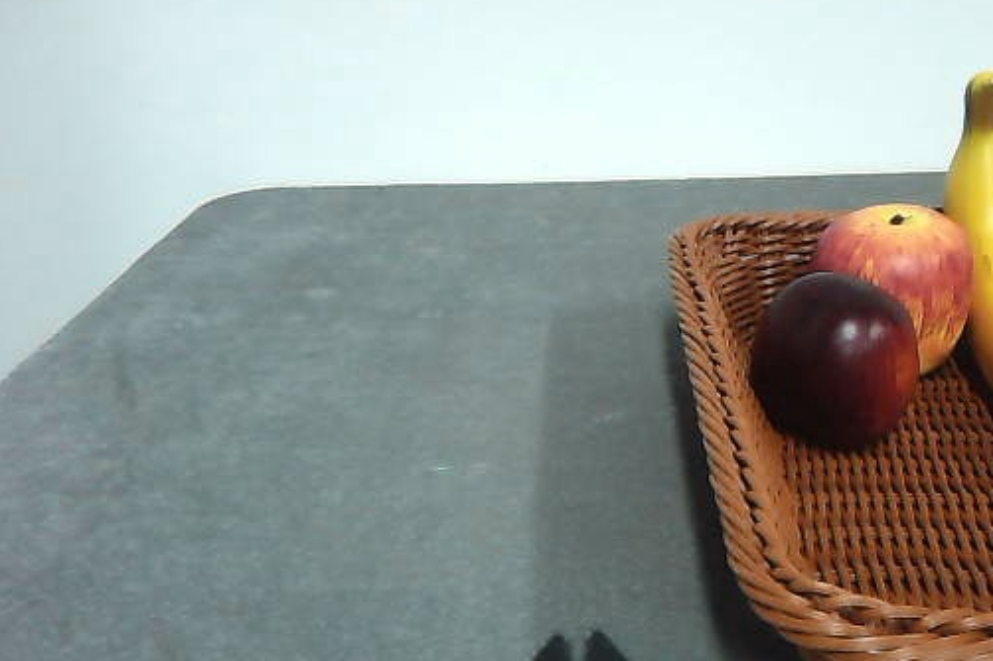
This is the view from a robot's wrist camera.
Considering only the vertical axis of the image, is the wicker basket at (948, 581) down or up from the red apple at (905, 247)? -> down
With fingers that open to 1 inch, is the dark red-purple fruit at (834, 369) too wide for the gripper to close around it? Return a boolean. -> true
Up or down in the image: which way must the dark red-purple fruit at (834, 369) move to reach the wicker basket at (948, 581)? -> down
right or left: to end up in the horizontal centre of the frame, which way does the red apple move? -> left
